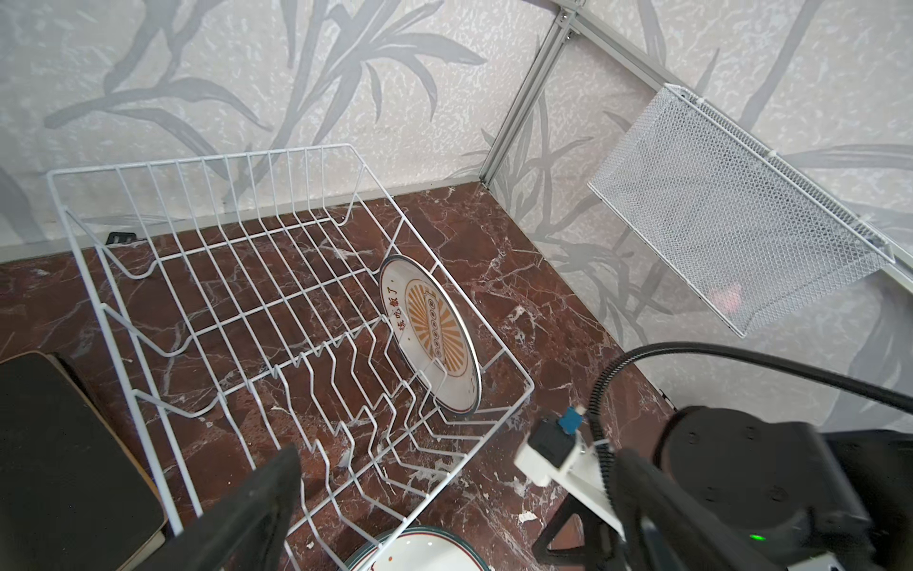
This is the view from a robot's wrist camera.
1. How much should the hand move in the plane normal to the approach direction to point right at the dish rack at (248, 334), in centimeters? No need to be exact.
left 26 cm / down 15 cm
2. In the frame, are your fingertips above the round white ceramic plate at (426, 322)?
no
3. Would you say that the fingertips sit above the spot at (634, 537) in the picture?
yes
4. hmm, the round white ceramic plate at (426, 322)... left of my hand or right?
left
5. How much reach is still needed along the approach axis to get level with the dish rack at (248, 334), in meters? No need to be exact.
0.28 m
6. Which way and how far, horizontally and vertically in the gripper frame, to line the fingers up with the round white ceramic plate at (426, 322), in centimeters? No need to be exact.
left 3 cm / down 13 cm
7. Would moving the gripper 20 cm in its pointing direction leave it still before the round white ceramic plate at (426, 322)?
yes
